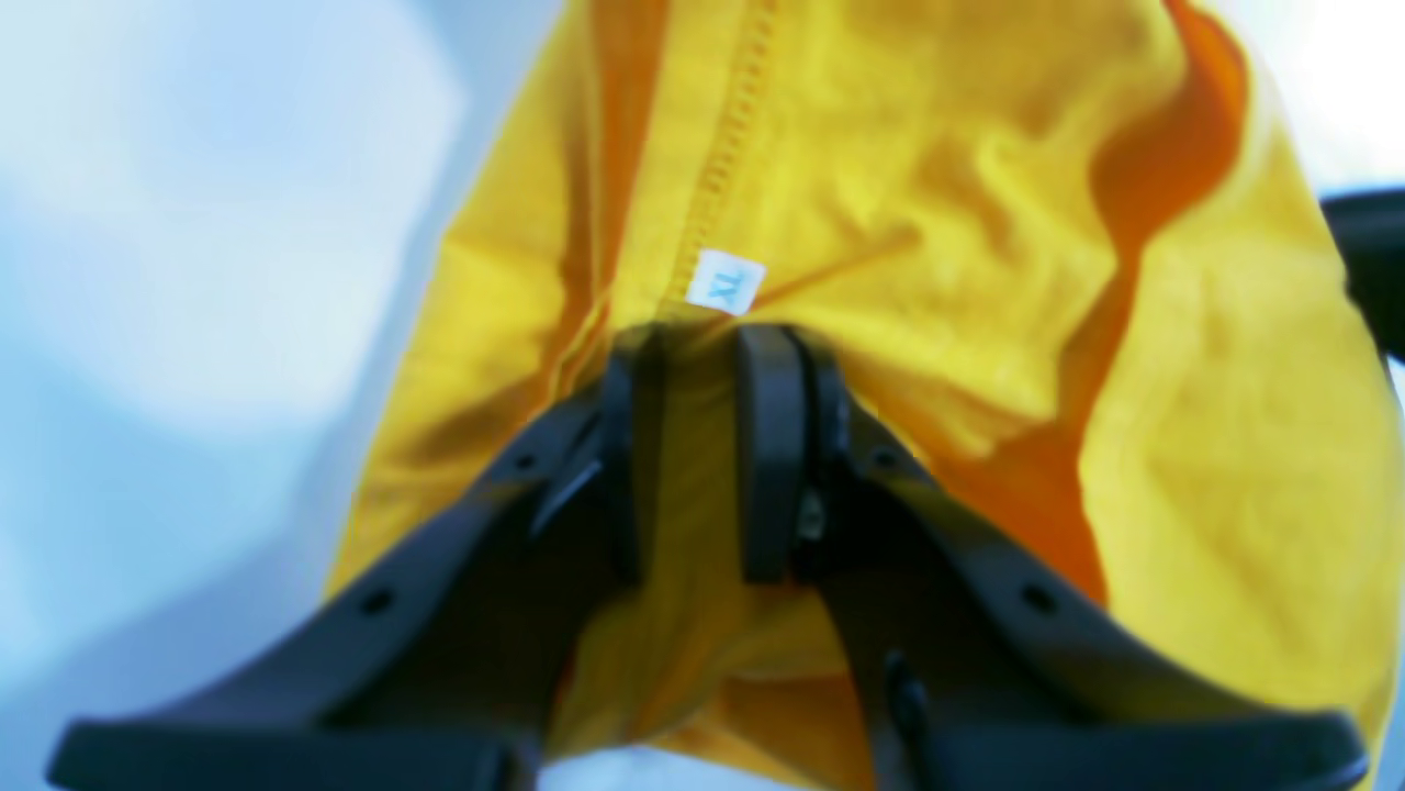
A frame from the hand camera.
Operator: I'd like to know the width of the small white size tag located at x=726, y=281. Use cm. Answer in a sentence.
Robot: From the image, the width of the small white size tag located at x=726, y=281 is estimated at 1.2 centimeters.
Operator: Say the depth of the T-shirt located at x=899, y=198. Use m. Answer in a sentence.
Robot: The depth of the T-shirt located at x=899, y=198 is 0.119 meters.
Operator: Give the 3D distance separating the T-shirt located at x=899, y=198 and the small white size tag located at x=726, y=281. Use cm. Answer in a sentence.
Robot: The estimated distance from the small white size tag located at x=726, y=281 to the T-shirt located at x=899, y=198 is 4.0 centimeters.
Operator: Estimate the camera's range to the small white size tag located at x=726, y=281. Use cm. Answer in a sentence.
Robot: From where the picture was taken, the small white size tag located at x=726, y=281 is about 11.0 centimeters away.
